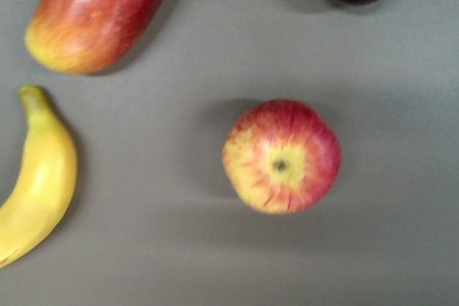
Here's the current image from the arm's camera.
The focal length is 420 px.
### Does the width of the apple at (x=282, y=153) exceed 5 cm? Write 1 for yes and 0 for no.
1

